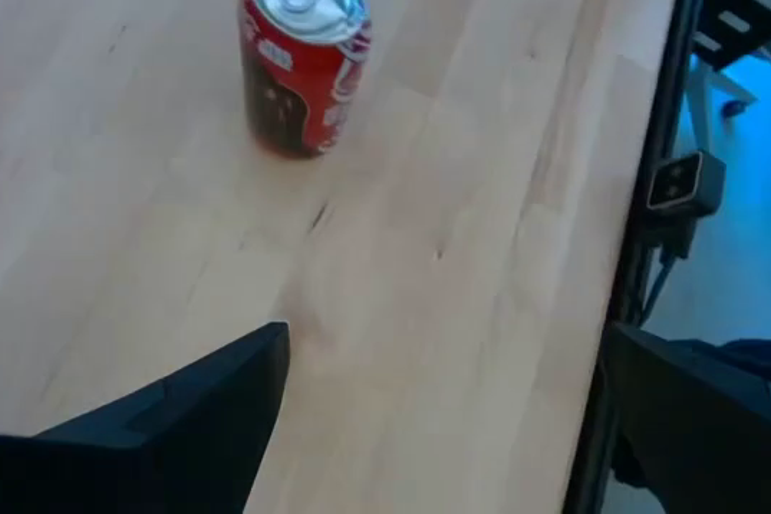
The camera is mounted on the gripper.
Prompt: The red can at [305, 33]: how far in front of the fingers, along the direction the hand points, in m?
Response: 0.135 m

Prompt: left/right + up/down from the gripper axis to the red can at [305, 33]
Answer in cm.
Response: 5.2 cm to the left, 8.0 cm up

